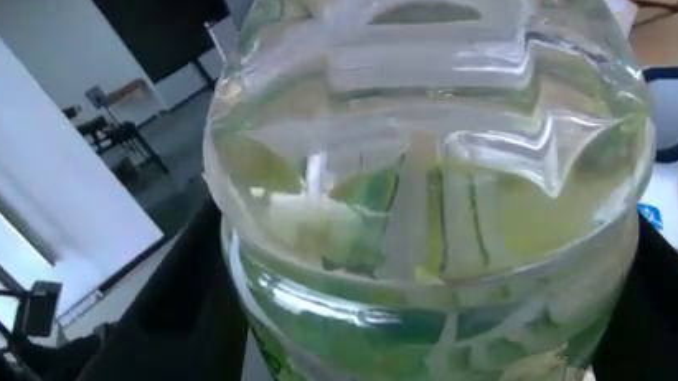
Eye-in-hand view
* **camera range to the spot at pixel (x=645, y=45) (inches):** 22.2
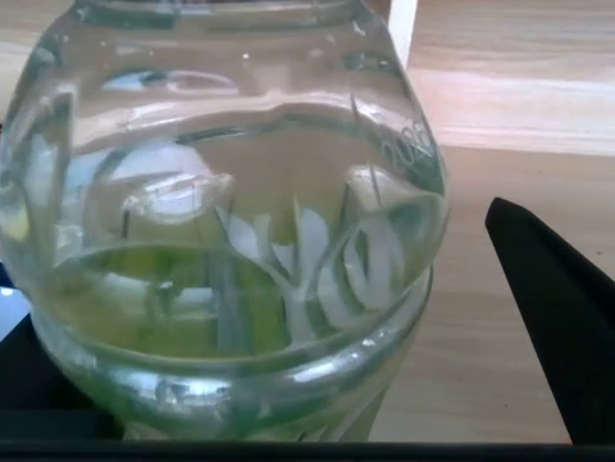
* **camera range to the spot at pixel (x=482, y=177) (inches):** 15.2
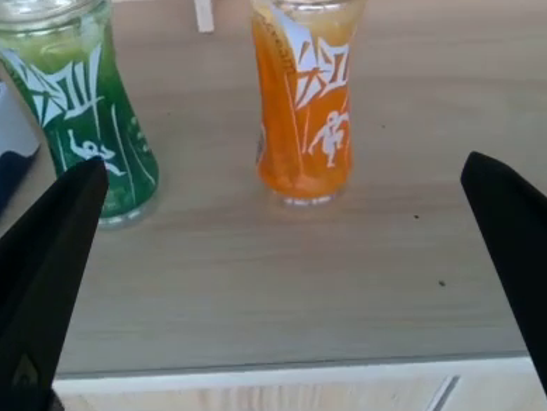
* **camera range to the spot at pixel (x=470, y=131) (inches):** 15.9
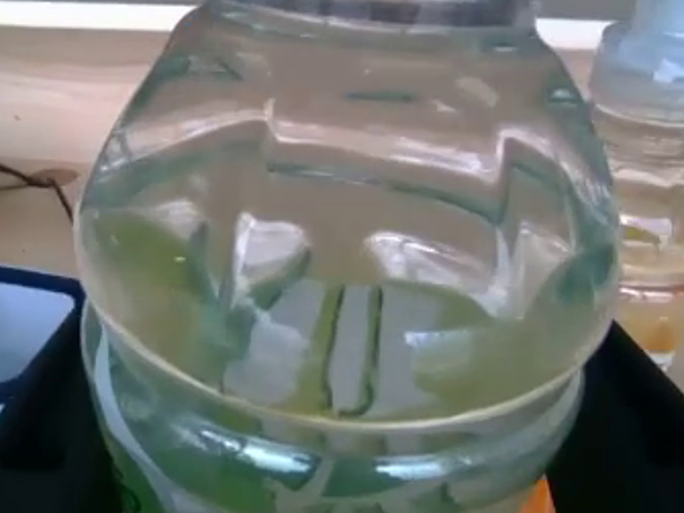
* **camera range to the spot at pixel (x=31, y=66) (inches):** 24.2
